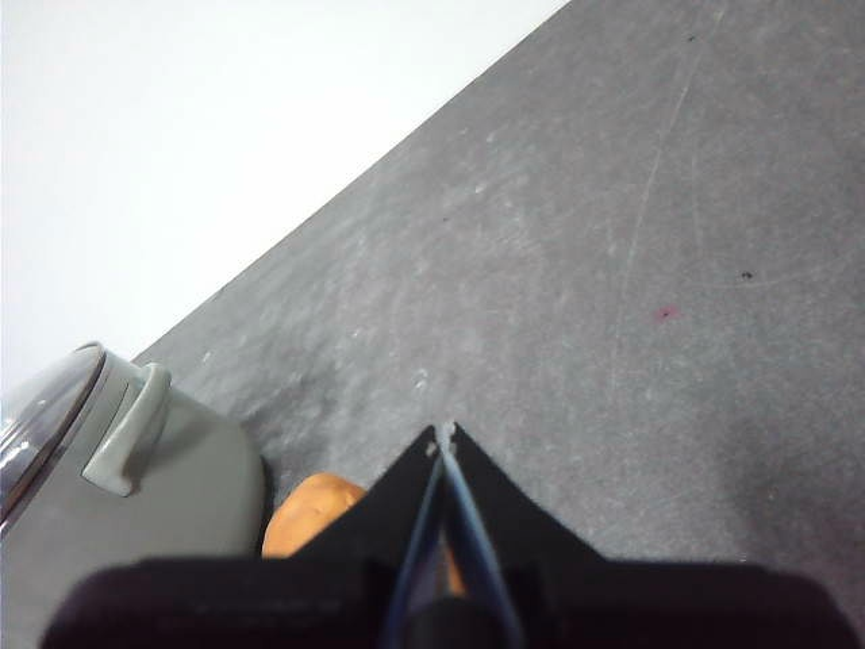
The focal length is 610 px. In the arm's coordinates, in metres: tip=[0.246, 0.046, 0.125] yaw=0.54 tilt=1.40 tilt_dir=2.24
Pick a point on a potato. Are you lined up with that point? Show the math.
Potato: pixel (310, 514)
Where the gripper would land if lowered straight down: below the picture
Error right in the picture ~ -0.117 m
Error up in the picture ~ 0.077 m
Picture right, in the arm's axes = (cos(yaw), sin(yaw)) = (cos(0.54), sin(0.54)) = (0.858, 0.514)
Picture up, in the arm's axes = (-sin(yaw), cos(yaw)) = (-0.514, 0.858)
Move = error right * picture right + error up * picture up = -0.117 * (0.858, 0.514) + 0.077 * (-0.514, 0.858) = (-0.140, 0.006) m
New position = tip + move = (0.246, 0.046) + (-0.140, 0.006) = (0.106, 0.052) m
Distance to move = sqrt((-0.140)**2 + 0.006**2) = 0.140 m
Lined up (within 0.02 m)? 0.140 >= 0.02, so no
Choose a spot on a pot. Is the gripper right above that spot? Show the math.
Pot: pixel (120, 460)
Where the gripper would land if lowered straight down: below the picture
Error right in the picture ~ -0.199 m
Error up in the picture ~ 0.113 m
Picture right, in the arm's axes = (cos(yaw), sin(yaw)) = (cos(0.54), sin(0.54)) = (0.858, 0.514)
Picture up, in the arm's axes = (-sin(yaw), cos(yaw)) = (-0.514, 0.858)
Move = error right * picture right + error up * picture up = -0.199 * (0.858, 0.514) + 0.113 * (-0.514, 0.858) = (-0.229, -0.005) m
New position = tip + move = (0.246, 0.046) + (-0.229, -0.005) = (0.017, 0.041) m
Distance to move = sqrt((-0.229)**2 + (-0.005)**2) = 0.229 m
Lined up (within 0.02 m)? 0.229 >= 0.02, so no
